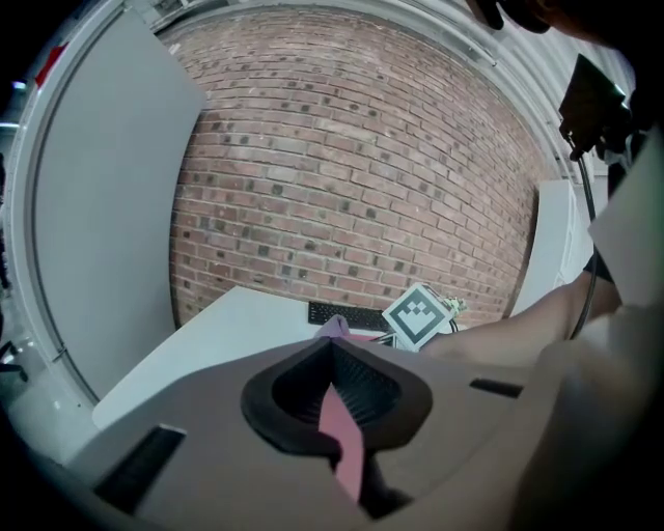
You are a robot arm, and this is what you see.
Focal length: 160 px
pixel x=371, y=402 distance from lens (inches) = 2.5
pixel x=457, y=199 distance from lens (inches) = 23.0
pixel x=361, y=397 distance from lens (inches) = 2.8
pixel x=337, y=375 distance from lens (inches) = 3.7
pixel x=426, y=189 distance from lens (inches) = 22.3
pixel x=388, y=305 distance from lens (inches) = 26.5
